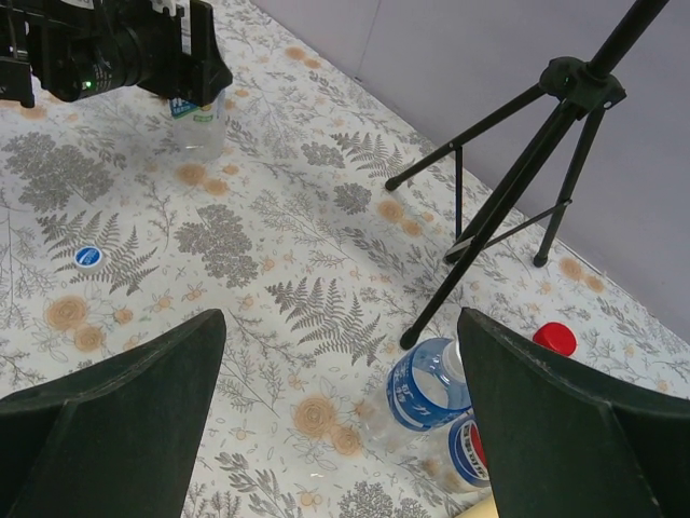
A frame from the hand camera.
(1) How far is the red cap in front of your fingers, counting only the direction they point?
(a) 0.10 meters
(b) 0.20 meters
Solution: (a)
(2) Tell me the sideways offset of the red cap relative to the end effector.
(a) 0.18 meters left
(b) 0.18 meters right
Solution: (b)
